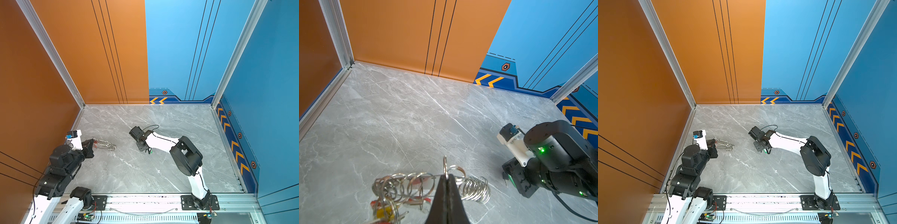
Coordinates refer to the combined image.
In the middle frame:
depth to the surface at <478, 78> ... 0.70 metres
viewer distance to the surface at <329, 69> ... 0.47 metres
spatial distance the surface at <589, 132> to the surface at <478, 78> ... 0.65 metres
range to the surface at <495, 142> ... 0.47 metres
